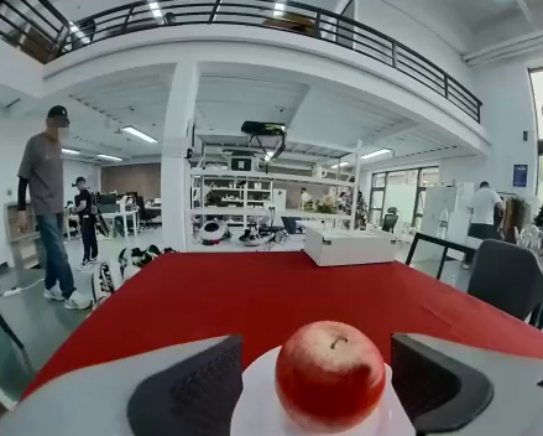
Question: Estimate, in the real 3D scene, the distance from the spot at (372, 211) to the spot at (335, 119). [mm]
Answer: 3161 mm

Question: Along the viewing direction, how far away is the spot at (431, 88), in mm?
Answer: 2203 mm, roughly.

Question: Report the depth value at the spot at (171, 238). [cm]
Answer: Roughly 202.5 cm.

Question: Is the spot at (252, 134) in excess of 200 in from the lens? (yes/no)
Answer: No.

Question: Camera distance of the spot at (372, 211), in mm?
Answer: 5283 mm from the camera.

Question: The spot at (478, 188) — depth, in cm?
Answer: The camera is 240.6 cm from the spot at (478, 188).

